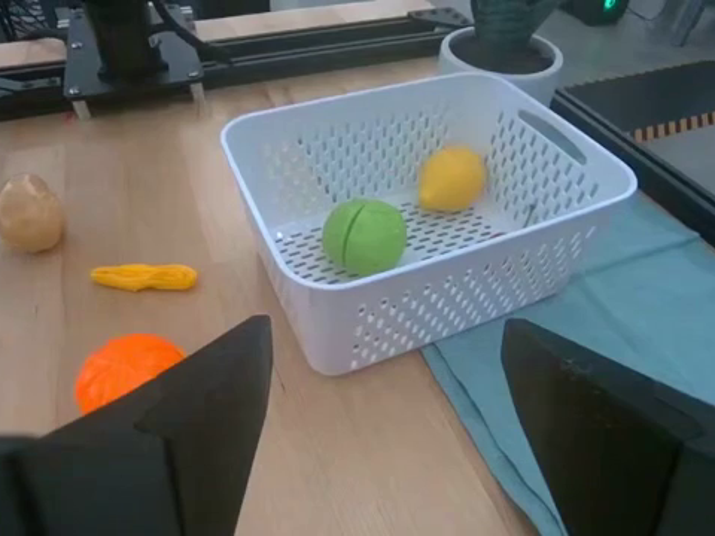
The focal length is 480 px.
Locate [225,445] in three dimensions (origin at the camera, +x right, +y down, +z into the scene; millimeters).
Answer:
(-21, 28, 77)

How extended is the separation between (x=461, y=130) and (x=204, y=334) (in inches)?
8.97

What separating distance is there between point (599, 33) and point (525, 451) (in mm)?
3292

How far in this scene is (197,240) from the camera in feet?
1.103

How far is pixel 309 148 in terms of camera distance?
316 mm

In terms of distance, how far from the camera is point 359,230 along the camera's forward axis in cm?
29.0

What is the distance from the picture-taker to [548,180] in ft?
1.030

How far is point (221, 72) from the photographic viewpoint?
48.5cm

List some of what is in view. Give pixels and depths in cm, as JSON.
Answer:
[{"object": "tupperware", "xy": [422, 224], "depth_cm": 35.2}]

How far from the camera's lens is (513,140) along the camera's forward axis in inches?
13.05

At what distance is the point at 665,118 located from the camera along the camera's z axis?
215.3 cm

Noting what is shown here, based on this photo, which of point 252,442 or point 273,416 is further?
point 273,416

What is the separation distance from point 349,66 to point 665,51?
294.5 cm

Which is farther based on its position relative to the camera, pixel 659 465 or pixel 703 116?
pixel 703 116

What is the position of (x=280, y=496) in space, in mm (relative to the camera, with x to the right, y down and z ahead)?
(-35, 105, 222)

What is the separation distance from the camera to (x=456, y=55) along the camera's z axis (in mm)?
390

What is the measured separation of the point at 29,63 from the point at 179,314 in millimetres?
416

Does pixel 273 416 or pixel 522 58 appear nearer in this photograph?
pixel 273 416
